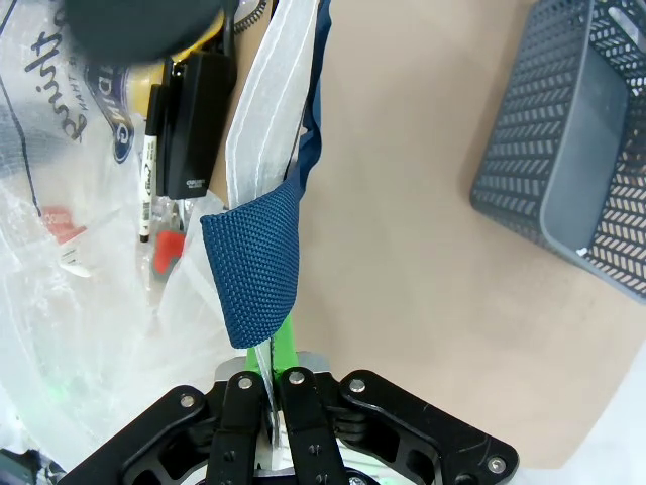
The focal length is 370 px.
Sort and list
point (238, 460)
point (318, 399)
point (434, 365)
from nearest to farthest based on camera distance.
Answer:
1. point (238, 460)
2. point (318, 399)
3. point (434, 365)

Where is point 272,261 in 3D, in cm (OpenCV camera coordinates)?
(-1.4, 0.3, 10.1)

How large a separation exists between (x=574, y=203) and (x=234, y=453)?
436mm

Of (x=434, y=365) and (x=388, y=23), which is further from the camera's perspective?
(x=434, y=365)

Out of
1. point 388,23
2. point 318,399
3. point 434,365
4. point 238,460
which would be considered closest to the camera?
point 238,460

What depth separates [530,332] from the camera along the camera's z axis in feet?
1.333

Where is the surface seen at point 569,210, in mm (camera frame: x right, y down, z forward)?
(289, -46, 359)

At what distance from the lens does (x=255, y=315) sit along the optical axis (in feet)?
0.330

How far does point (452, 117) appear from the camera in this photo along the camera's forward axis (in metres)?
0.349

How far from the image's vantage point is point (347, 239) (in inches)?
14.48

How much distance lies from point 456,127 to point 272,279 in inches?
12.72

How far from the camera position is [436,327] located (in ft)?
1.293

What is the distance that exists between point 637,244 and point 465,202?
0.718 ft

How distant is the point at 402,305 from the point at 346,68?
10.00 inches

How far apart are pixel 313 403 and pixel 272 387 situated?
0.020m

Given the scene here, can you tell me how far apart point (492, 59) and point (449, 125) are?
0.101m

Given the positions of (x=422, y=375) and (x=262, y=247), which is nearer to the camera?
(x=262, y=247)

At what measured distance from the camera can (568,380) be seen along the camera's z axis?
431mm

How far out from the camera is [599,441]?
0.478 m

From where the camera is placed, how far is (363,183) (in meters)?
0.357

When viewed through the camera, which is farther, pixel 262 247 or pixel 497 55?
pixel 497 55

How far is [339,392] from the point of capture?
10.1 centimetres

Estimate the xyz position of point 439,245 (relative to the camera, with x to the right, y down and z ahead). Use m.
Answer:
(0.123, -0.005, 0.375)
